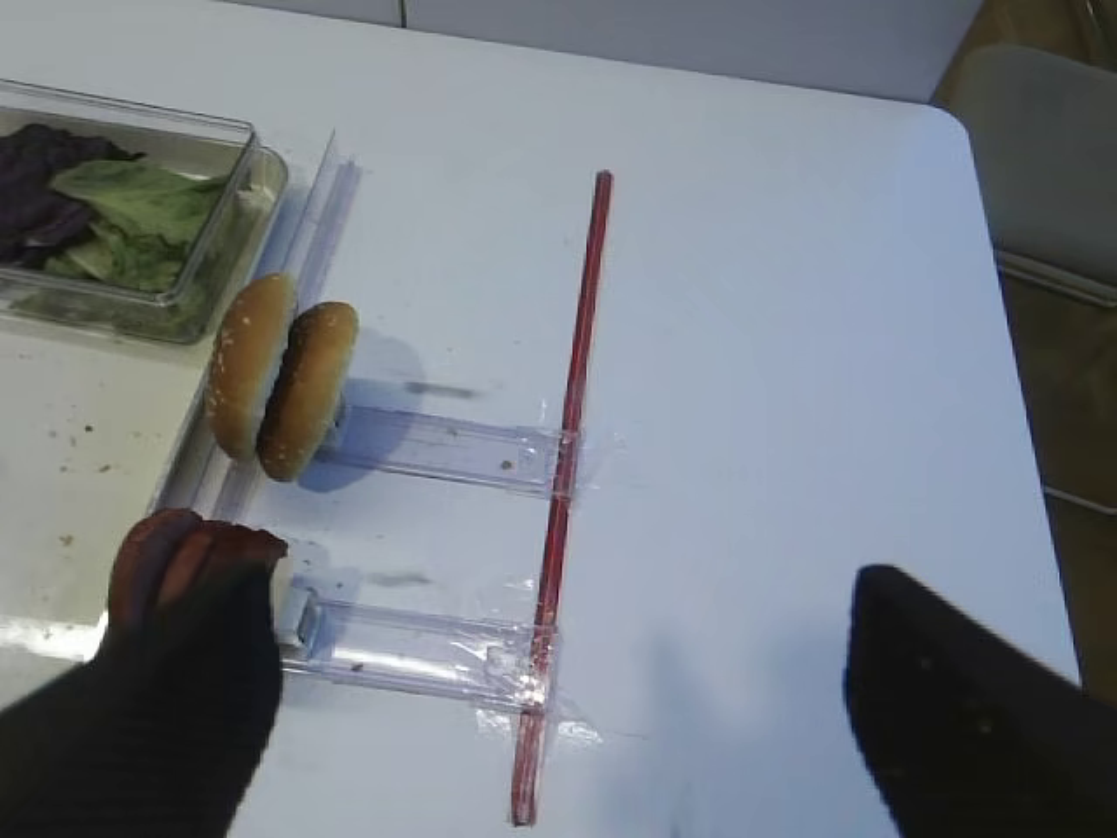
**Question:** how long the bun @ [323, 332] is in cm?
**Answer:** Roughly 8.9cm.

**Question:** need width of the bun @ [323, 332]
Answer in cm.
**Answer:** Roughly 2.9cm.

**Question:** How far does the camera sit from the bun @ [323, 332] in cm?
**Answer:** Roughly 39.8cm.

